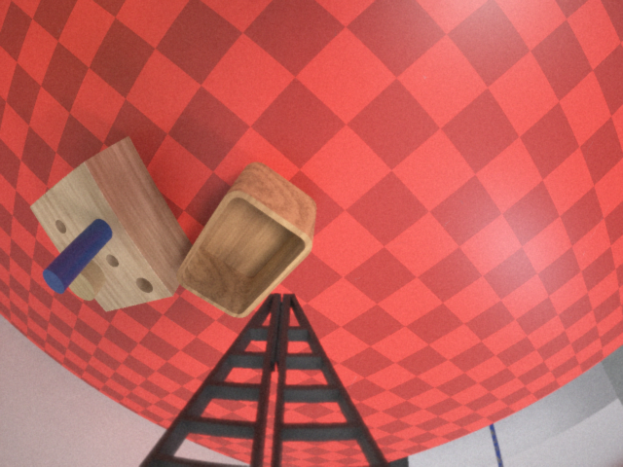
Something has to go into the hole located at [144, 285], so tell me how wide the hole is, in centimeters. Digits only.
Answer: 1.4
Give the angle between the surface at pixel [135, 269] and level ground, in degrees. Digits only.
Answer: 0
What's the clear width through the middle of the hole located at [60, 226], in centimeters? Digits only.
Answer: 1.1
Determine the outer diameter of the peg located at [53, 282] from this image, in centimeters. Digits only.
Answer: 1.7
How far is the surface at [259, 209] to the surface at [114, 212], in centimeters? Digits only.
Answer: 9.7
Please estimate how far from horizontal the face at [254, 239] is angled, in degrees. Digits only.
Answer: 0
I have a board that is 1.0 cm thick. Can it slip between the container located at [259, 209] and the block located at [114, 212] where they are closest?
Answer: No.
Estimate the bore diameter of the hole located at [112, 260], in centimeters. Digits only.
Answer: 1.1
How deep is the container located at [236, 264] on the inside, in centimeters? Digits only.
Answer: 4.1
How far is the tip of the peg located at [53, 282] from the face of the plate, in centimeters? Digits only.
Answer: 5.3
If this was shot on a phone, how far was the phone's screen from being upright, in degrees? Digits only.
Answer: 57
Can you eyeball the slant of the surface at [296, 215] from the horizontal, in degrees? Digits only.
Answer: 90
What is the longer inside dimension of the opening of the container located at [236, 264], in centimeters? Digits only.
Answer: 8.2
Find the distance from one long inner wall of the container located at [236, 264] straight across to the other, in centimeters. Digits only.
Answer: 4.9
